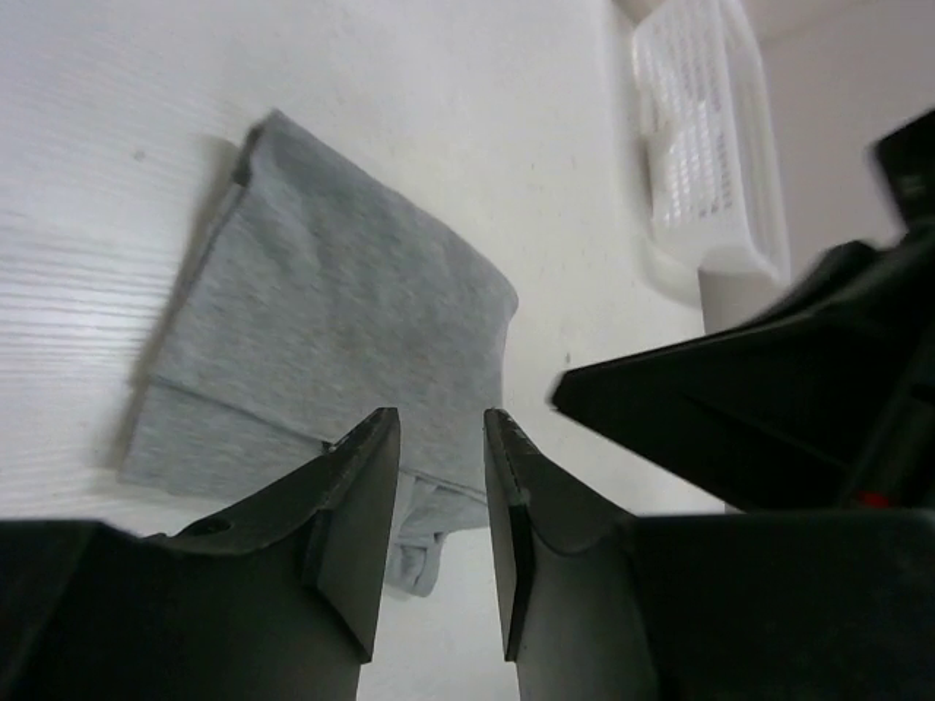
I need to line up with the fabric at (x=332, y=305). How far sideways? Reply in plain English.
Relative to the jaws, the side-to-side position of the fabric at (x=332, y=305) is 0.055 m to the left.
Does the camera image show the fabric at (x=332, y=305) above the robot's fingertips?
Yes.
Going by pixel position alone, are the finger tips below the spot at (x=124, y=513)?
No.
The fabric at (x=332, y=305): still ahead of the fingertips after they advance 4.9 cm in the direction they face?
yes
